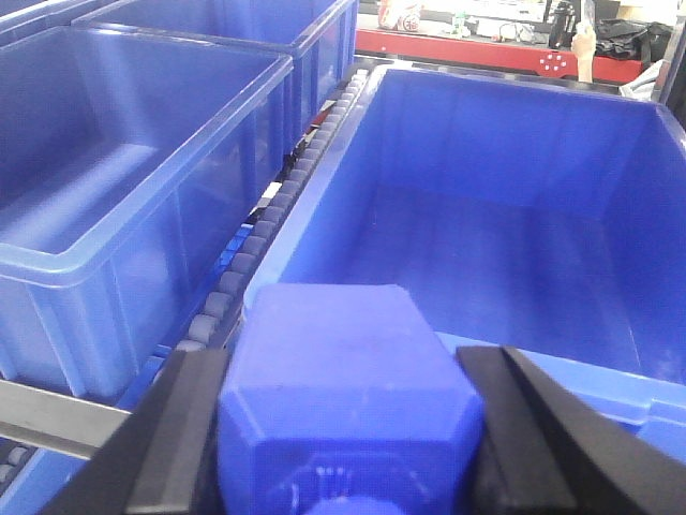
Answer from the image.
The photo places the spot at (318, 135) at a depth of 80.0 cm.
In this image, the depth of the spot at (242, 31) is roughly 113.2 cm.
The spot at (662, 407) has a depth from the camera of 29.1 cm.
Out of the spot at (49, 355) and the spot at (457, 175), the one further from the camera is the spot at (457, 175).
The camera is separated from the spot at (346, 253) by 59.4 cm.
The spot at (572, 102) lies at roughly 65.3 cm from the camera.
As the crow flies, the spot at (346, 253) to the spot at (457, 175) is 23.1 cm.
